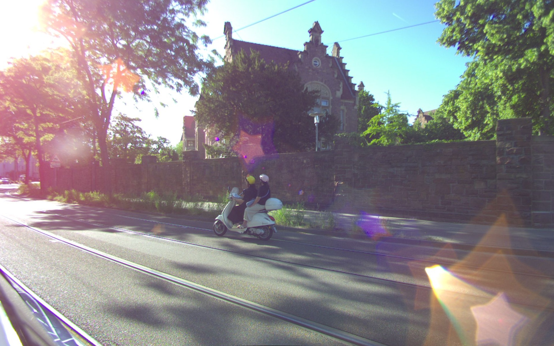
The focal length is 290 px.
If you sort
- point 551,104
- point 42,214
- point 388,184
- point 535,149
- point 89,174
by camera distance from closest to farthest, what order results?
point 535,149 → point 388,184 → point 42,214 → point 551,104 → point 89,174

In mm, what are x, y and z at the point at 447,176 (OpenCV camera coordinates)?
(5169, 119, 8494)

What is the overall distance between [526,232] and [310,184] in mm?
6526

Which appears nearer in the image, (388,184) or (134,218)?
(388,184)

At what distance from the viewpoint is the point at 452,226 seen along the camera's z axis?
7.71 metres

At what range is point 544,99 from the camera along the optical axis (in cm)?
1405

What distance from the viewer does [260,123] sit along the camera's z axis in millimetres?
17589

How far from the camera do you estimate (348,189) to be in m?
10.3

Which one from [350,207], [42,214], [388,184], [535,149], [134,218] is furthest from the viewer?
[42,214]

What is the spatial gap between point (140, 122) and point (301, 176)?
40.6 m

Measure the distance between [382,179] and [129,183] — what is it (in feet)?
58.8

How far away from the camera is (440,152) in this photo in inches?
338

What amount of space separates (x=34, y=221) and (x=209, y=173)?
24.1 ft

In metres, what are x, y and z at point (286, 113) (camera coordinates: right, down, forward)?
(0.83, -3.46, 17.60)

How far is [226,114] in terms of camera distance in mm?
20792

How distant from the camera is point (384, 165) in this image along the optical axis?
9.64 meters

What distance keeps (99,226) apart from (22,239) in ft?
7.42

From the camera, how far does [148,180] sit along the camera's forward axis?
19246 mm

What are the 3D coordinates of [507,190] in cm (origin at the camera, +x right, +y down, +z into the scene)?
(619, 48, 760)

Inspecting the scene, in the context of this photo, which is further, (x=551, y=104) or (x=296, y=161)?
(x=551, y=104)

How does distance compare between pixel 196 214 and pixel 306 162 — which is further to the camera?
pixel 306 162

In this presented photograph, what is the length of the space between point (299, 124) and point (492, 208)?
1172 cm

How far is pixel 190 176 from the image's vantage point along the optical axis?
16.2 metres
